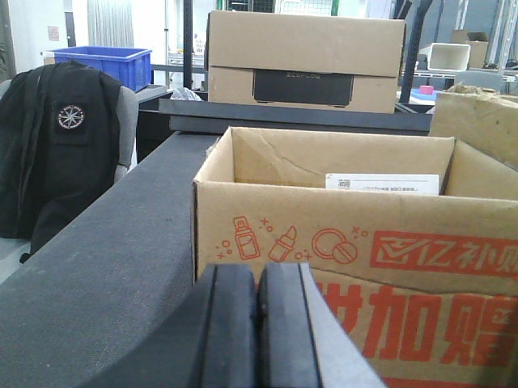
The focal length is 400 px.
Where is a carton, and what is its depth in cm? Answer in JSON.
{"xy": [317, 62], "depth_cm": 99.6}
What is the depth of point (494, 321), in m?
0.232
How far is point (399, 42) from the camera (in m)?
0.971
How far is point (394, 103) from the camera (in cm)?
102.5
